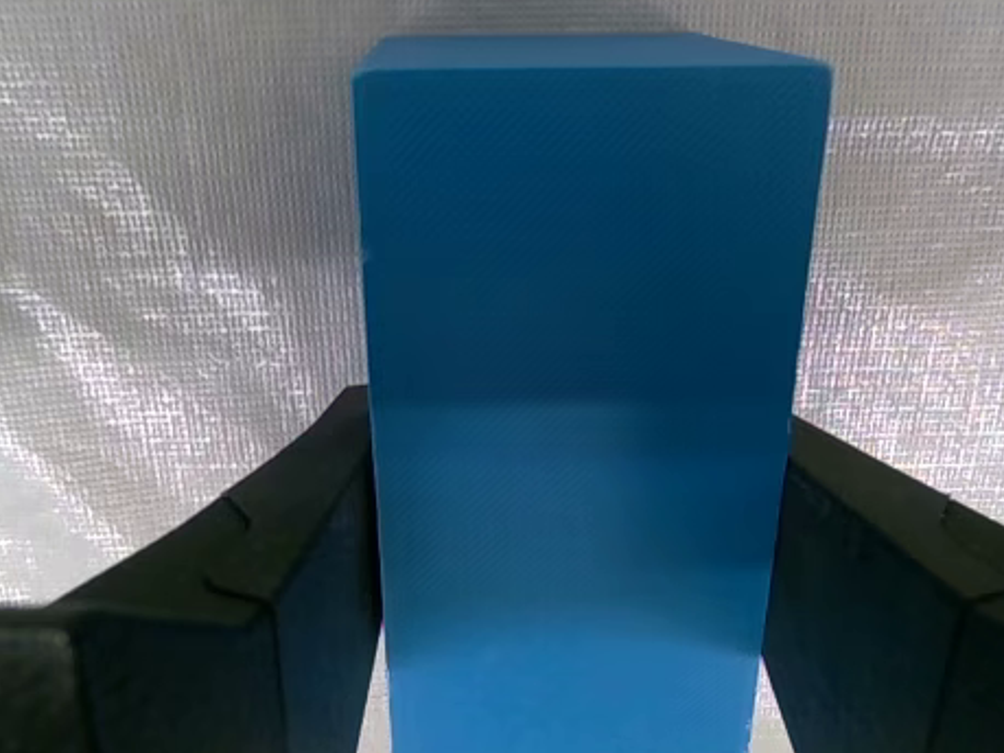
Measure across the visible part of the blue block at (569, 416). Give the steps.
True size ~ 3.8 cm
Opposite edges: (370, 418), (790, 415)
Size in the image = sqrt((790 - 370)**2 + (418 - 415)**2) = 420 px
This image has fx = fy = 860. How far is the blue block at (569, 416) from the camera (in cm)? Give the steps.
Depth = focal length * true size / size in the image = 860 * 3.8 / 420 = 7.8 cm
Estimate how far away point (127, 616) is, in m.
0.039
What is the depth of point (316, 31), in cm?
10.9
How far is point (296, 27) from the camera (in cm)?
10.8
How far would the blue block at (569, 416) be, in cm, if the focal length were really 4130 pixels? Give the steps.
Depth = focal length * true size / size in the image = 4130 * 3.8 / 420 = 37.4 cm
